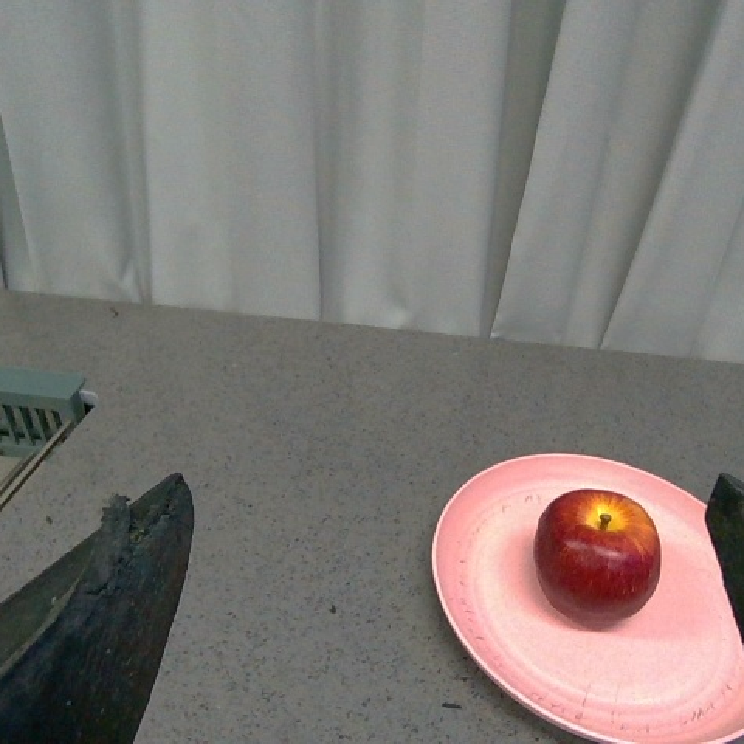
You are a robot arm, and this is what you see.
The breadth of the apple is about 0.075 m.
